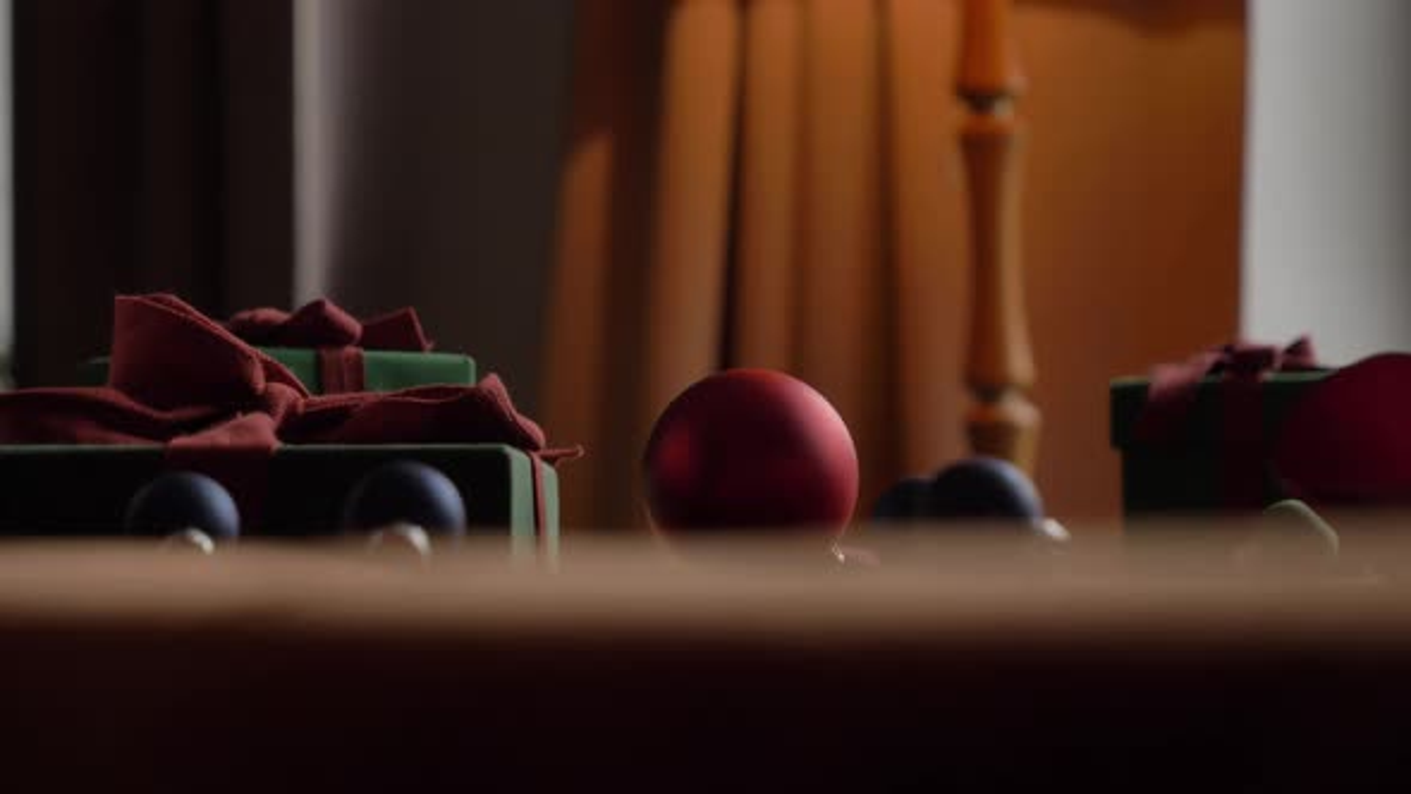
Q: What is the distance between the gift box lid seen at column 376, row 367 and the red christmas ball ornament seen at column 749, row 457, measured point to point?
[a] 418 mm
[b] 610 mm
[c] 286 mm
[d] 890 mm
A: [a]
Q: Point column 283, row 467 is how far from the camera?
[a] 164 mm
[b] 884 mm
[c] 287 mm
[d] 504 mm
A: [b]
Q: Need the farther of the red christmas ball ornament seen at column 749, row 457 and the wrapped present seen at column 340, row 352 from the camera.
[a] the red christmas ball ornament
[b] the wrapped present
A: [b]
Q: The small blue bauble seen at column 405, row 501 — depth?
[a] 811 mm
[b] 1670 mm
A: [a]
